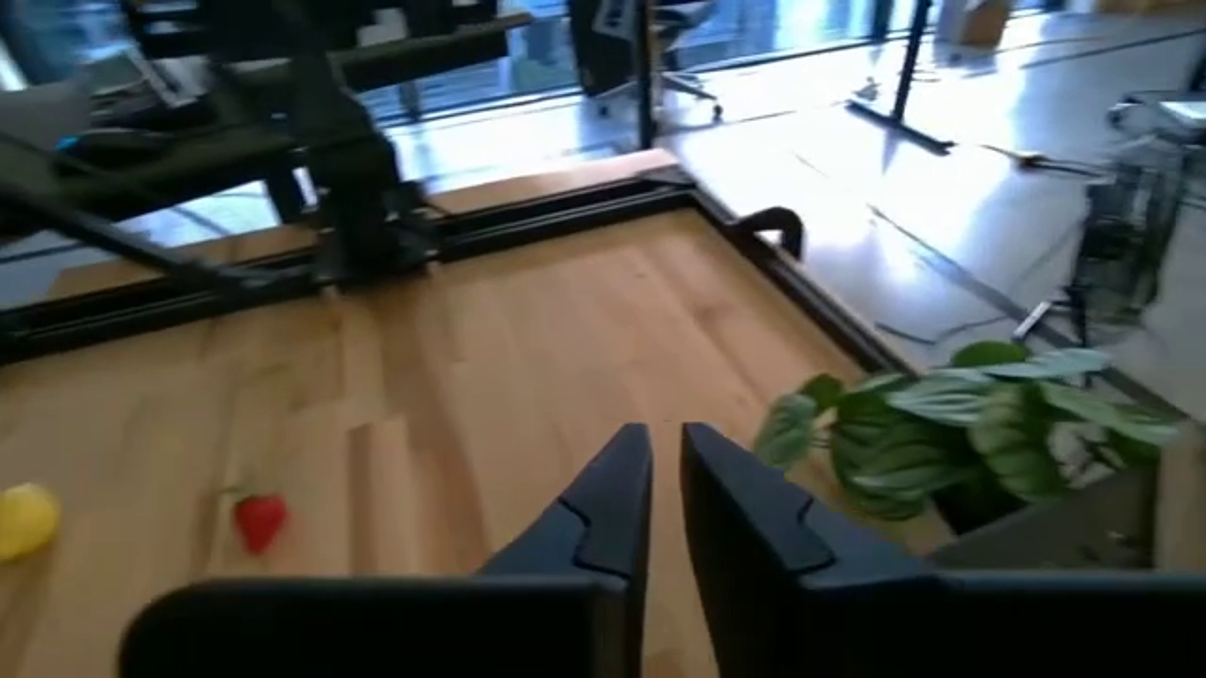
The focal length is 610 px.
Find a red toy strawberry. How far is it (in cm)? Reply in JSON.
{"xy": [260, 511], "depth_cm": 39.3}
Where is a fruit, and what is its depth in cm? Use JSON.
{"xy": [27, 500], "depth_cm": 39.8}
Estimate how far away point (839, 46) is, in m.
4.18
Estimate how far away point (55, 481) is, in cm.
45.4
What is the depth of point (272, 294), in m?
0.62
